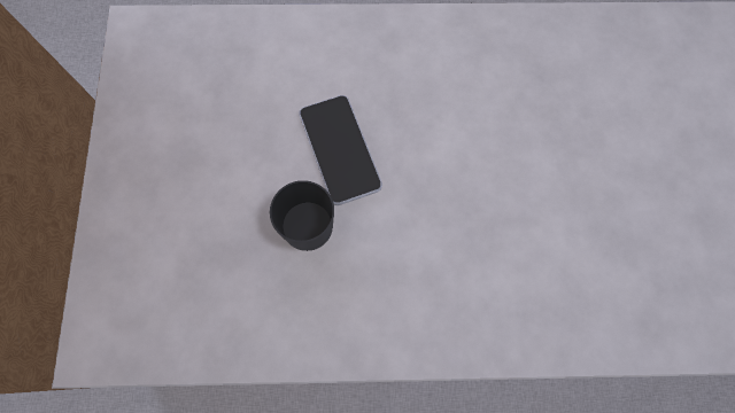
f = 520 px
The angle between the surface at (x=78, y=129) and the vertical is 0°.
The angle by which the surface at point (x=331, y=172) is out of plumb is 90°.
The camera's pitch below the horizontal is 73°.
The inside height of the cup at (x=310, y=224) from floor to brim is 2.6 inches.
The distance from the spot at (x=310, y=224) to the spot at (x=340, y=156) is 4.0 inches.
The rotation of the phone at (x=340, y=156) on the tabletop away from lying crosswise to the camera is 70°.
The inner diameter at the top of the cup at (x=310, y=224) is 2.8 inches.
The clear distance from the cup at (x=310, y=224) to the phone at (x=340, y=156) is 0.4 inches.
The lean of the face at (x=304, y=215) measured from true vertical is 90°.
